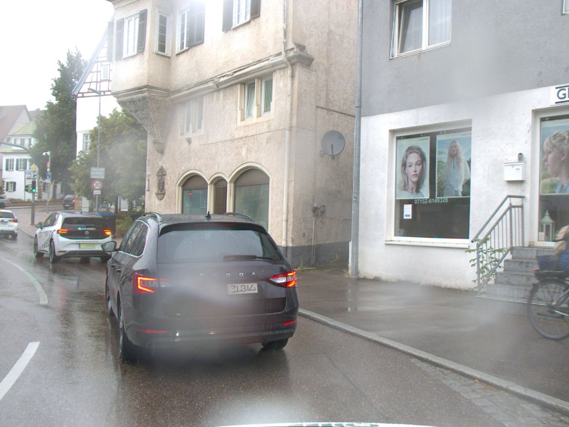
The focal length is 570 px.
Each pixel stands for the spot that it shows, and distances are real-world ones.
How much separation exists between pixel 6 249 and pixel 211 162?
16.3 m

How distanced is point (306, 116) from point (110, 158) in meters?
27.2

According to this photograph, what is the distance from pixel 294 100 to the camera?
51.2 feet

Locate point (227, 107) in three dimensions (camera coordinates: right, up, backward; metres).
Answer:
(-1.85, 3.26, -18.54)

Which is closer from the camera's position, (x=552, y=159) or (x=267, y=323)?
(x=267, y=323)

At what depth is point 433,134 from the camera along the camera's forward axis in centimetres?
1226

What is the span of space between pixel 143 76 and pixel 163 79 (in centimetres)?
70

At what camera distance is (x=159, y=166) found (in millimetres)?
22415

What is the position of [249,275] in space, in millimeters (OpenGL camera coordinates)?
(-317, -537, -5242)

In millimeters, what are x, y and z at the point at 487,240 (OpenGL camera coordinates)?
(3537, -448, -9879)

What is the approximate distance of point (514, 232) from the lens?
33.7ft

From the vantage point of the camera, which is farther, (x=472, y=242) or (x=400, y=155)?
(x=400, y=155)

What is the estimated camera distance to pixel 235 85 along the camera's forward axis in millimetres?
18148

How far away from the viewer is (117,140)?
132 feet

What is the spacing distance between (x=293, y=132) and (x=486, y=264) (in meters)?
6.69

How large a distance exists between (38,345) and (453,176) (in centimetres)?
826

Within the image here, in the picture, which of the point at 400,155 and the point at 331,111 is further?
the point at 331,111

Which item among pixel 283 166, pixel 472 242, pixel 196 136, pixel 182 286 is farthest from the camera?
pixel 196 136

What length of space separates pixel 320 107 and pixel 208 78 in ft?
15.5

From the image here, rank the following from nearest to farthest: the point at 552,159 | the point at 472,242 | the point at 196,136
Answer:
the point at 552,159
the point at 472,242
the point at 196,136

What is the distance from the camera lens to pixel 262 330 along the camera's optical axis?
17.2 ft

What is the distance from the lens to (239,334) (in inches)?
203

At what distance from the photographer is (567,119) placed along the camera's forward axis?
32.6 ft
